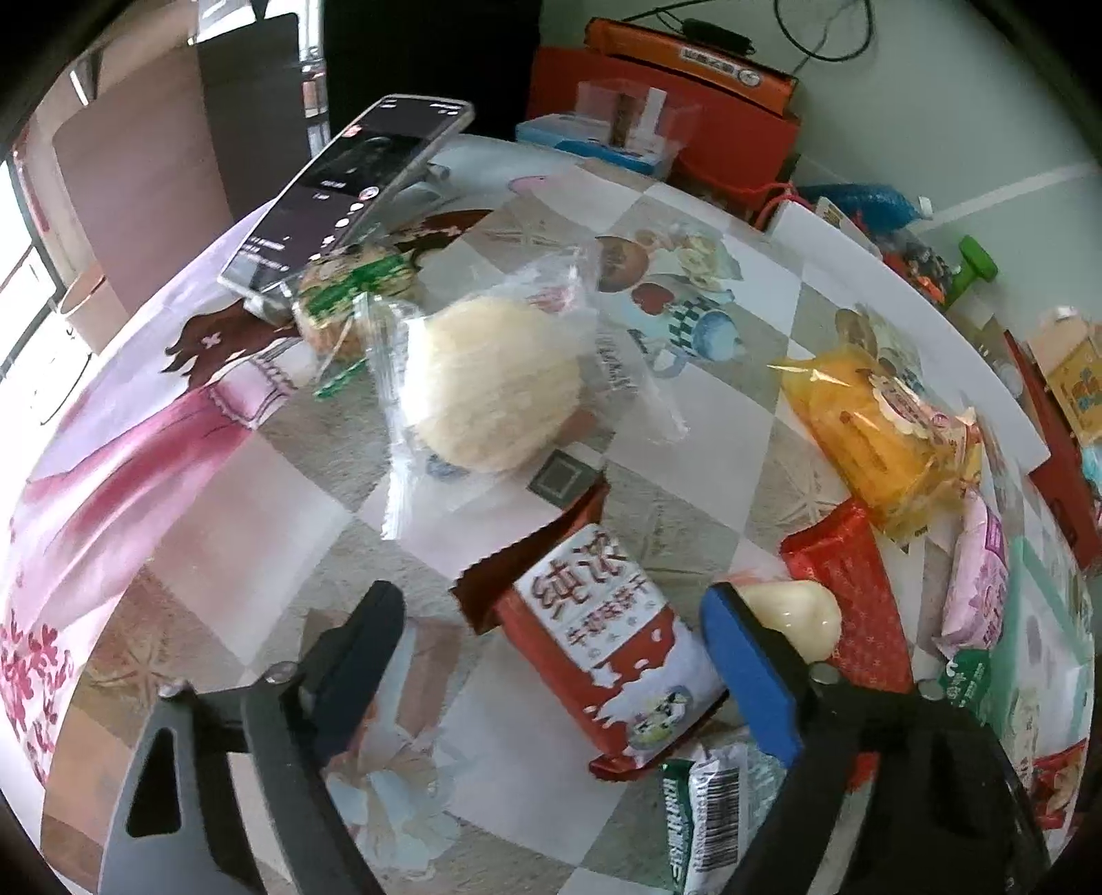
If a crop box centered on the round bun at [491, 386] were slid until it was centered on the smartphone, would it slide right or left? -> Left.
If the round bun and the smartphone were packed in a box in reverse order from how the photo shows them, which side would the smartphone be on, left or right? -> Right.
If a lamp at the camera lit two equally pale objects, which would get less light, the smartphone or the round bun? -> The smartphone.
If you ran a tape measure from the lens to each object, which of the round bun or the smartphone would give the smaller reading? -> The round bun.
